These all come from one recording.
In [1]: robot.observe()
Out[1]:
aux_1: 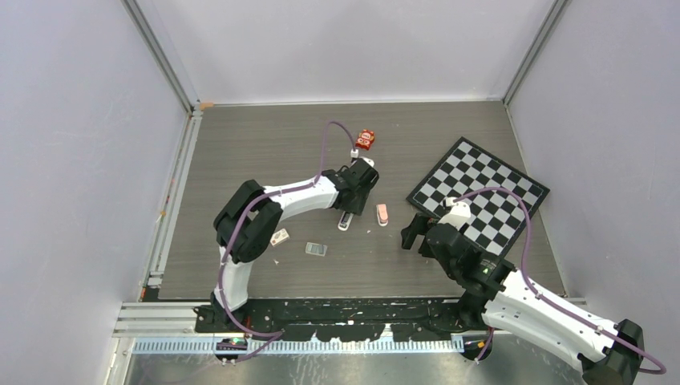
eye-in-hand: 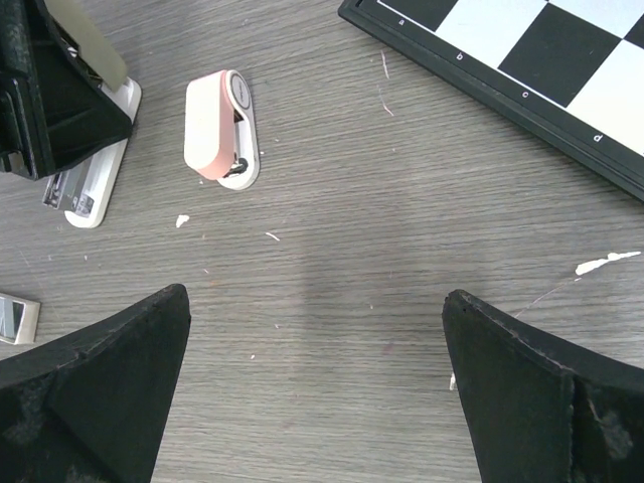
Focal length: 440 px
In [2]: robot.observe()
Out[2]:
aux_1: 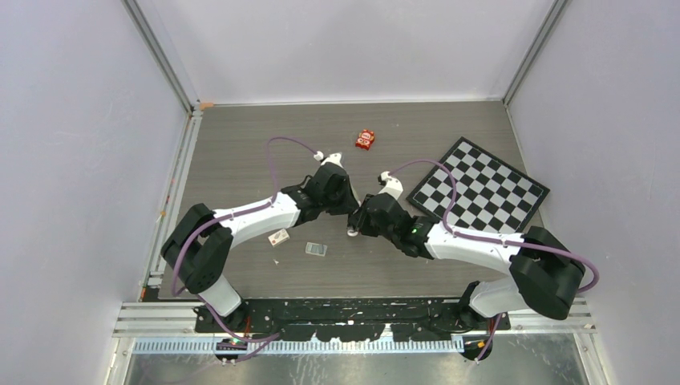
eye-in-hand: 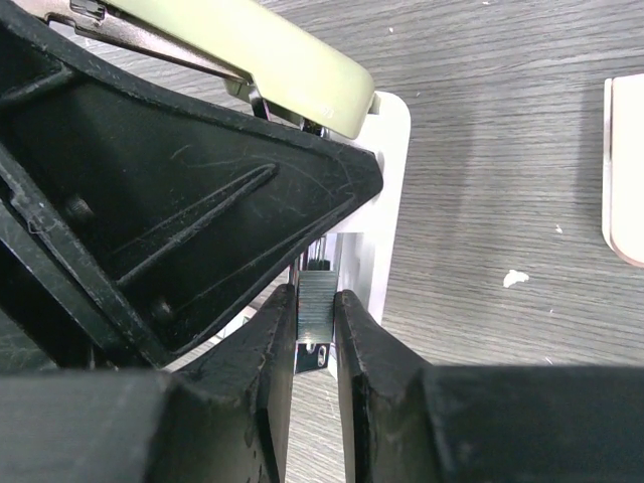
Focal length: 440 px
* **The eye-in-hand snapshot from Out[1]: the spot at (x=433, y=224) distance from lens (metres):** 0.222
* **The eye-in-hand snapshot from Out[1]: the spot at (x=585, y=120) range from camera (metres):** 0.184
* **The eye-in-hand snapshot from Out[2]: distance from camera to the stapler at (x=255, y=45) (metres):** 0.106
